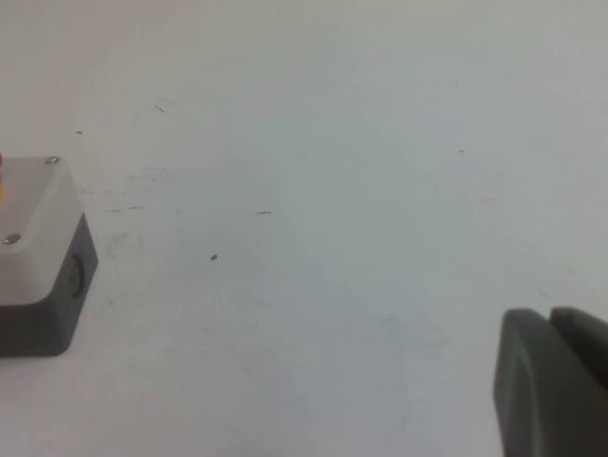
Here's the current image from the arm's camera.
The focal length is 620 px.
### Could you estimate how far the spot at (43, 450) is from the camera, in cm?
~25.4 cm.

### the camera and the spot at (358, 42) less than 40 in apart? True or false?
True.

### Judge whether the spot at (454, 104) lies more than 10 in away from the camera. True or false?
True.

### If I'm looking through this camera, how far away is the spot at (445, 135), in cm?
~43.6 cm.

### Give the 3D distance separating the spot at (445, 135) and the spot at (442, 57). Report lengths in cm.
~13.1 cm.

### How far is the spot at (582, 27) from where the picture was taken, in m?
~0.577 m.

